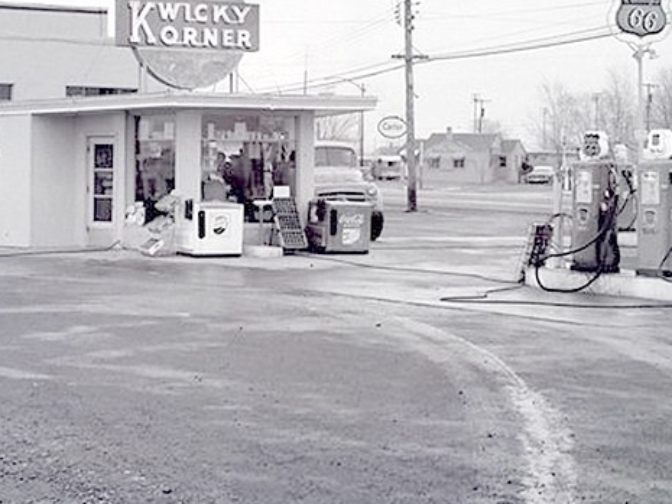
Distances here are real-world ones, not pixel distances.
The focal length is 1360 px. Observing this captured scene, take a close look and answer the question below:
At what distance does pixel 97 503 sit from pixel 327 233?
68.5 feet

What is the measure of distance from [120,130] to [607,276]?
12.4 meters

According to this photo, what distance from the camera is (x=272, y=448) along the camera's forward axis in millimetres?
8576

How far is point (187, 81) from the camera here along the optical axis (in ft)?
90.5

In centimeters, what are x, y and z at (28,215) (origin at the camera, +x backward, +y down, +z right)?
(-2970, -80, -682)

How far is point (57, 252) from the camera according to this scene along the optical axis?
2852 centimetres

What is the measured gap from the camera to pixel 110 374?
37.7 feet

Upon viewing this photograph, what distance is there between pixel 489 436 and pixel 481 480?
1.26 m

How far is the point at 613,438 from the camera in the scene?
9.11m

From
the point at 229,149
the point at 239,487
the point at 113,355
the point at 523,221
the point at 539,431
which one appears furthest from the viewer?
the point at 523,221

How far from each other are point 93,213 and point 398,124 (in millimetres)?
37032

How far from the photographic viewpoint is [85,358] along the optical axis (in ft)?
40.7

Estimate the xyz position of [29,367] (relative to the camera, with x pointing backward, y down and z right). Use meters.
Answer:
(-11.80, 1.02, -2.69)

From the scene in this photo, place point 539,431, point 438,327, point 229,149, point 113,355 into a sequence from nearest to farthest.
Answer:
point 539,431
point 113,355
point 438,327
point 229,149

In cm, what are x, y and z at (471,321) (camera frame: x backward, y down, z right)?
(-1598, 81, 157)

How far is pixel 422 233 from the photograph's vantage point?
37138 millimetres

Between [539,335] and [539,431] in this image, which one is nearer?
[539,431]

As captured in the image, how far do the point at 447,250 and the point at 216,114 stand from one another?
19.6ft

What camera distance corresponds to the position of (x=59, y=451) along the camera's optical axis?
8.38 m

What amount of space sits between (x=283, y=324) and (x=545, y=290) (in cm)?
597

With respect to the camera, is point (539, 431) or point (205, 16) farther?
point (205, 16)

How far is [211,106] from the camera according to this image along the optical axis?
2651 centimetres

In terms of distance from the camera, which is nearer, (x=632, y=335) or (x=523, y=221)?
(x=632, y=335)
